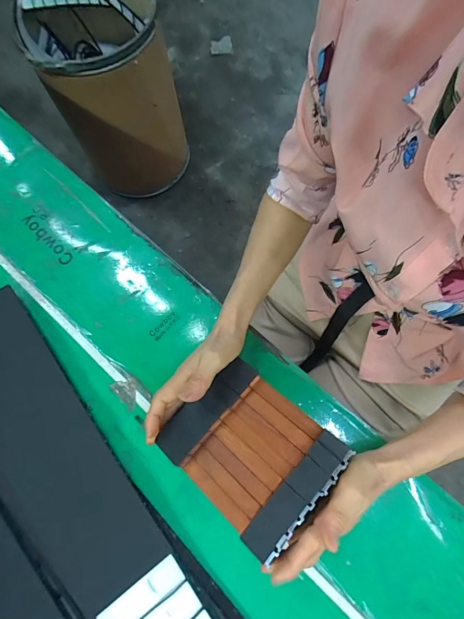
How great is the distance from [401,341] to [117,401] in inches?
14.40

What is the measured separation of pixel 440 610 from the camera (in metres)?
0.29

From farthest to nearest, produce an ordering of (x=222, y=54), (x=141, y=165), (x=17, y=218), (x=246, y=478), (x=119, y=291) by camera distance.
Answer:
1. (x=222, y=54)
2. (x=141, y=165)
3. (x=17, y=218)
4. (x=119, y=291)
5. (x=246, y=478)

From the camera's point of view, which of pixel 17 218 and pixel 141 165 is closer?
pixel 17 218

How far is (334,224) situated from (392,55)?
284 millimetres

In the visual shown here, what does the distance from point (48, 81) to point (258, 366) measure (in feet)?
3.17

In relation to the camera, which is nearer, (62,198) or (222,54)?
(62,198)

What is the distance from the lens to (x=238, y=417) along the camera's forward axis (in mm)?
324

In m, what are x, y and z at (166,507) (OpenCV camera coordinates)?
(-0.072, 0.220, 0.341)

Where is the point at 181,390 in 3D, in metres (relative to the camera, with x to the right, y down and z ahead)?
(-0.050, 0.081, 0.314)

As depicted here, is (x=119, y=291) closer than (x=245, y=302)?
No

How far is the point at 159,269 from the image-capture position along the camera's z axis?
438 millimetres

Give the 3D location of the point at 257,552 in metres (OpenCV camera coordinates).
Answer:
(0.022, 0.205, 0.255)

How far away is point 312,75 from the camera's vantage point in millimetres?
253

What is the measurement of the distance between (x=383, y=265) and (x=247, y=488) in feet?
0.76

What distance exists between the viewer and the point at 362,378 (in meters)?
0.47

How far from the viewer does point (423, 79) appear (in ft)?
0.61

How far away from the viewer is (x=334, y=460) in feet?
0.90

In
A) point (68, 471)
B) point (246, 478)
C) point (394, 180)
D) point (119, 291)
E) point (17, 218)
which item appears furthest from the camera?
point (17, 218)

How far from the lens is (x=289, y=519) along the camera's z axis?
260mm

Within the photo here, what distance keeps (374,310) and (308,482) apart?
23.3 cm

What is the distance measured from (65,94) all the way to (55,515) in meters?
1.00

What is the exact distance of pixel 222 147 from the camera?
4.512ft
